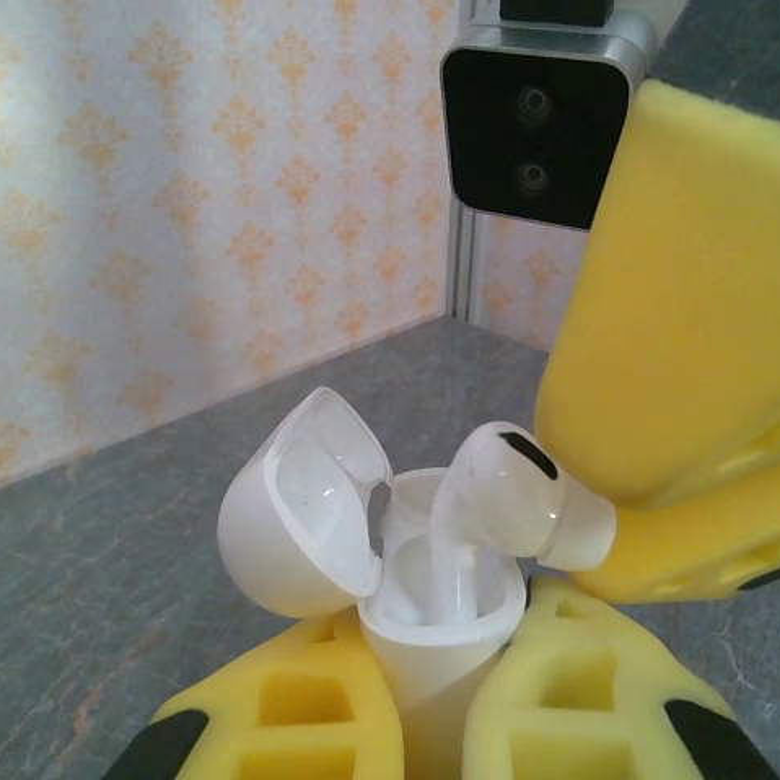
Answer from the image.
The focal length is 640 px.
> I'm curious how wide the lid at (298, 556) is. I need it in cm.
2.0
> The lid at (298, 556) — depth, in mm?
69
